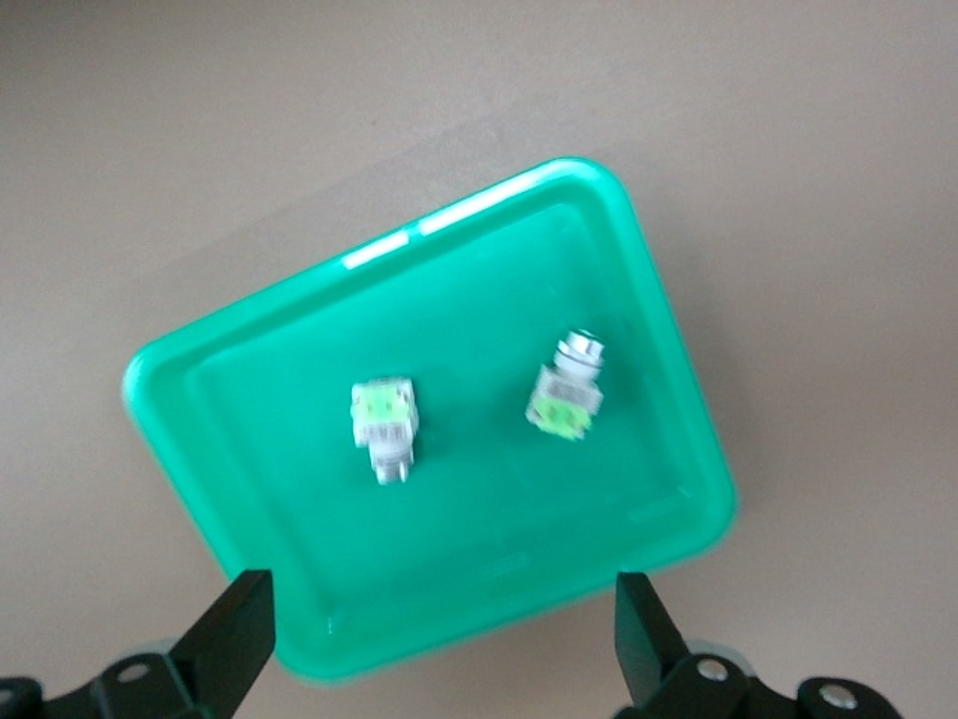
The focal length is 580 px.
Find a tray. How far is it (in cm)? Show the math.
Location: (166, 405)
Edge pixels: (205, 541), (679, 332)
Apparent size = √((679 - 205)² + (541 - 332)²) = 518 px
Actual size ≈ 33.1 cm
Distance from the camera = focal length · actual size / apparent size = 580 · 33.1 / 518 = 37.1 cm
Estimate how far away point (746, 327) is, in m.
0.377
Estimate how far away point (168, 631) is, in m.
0.451
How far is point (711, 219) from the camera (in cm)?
36.0
